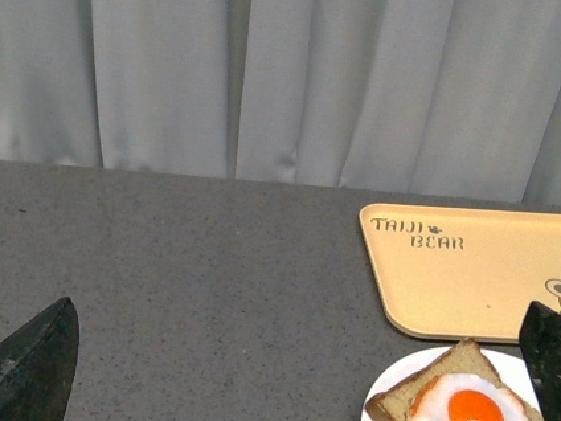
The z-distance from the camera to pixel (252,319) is 49.8 cm.
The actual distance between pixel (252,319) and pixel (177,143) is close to 30.1 cm.
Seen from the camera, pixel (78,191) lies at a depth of 66.6 cm.
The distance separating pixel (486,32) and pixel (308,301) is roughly 37.3 cm.
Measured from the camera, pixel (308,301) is 52.9 cm away.
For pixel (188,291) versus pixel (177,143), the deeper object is pixel (177,143).
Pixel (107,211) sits 63.3 cm from the camera.
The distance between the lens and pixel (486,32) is 62.4 cm.
